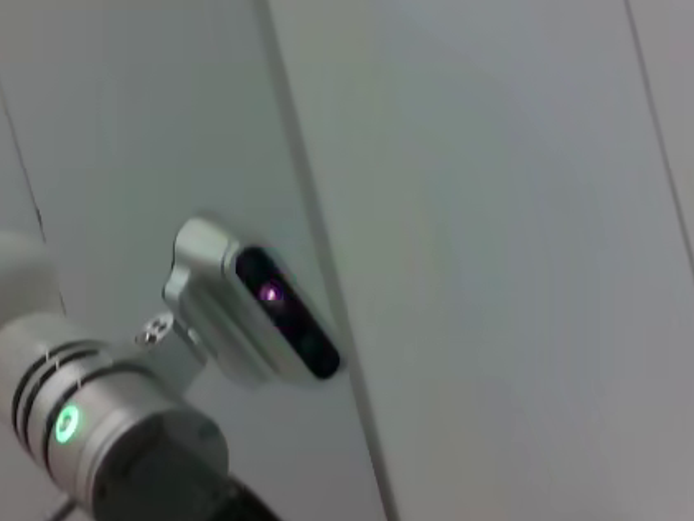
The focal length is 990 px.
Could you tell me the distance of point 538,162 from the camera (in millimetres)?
765

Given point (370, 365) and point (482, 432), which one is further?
point (370, 365)

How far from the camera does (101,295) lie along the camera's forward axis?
4.592 feet

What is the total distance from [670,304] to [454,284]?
340mm

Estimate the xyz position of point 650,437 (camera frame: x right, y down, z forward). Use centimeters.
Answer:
(21.4, 12.5, 72.1)

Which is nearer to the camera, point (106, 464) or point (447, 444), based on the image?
point (106, 464)

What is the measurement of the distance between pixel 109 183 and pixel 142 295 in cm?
16.5

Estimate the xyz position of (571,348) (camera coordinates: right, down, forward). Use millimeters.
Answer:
(175, 69, 792)

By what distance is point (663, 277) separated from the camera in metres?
0.66

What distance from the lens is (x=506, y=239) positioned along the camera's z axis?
845 mm

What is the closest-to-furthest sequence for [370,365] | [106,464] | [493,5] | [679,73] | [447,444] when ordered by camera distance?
[106,464] → [679,73] → [493,5] → [447,444] → [370,365]

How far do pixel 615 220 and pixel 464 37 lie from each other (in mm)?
225

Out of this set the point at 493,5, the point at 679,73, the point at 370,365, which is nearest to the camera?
the point at 679,73

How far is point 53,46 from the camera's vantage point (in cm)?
137.5

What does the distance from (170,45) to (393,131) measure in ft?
1.63

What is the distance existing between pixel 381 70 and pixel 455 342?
0.29m

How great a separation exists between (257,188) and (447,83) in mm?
581

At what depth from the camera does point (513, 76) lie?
766mm

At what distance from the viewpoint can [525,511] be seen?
3.150 ft

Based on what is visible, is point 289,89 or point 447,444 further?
point 289,89

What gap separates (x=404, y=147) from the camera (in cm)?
101.4

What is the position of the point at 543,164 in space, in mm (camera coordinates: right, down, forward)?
(147, -73, 758)

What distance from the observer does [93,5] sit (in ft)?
4.53
